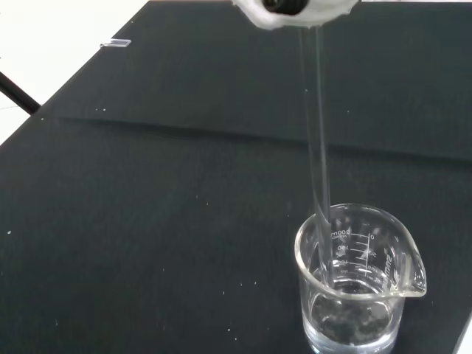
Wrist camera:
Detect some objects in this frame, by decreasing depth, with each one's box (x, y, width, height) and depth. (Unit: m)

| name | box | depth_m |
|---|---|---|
| small clear plastic piece | [100, 38, 31, 10] | 0.697 |
| clear glass beaker | [295, 204, 131, 150] | 0.301 |

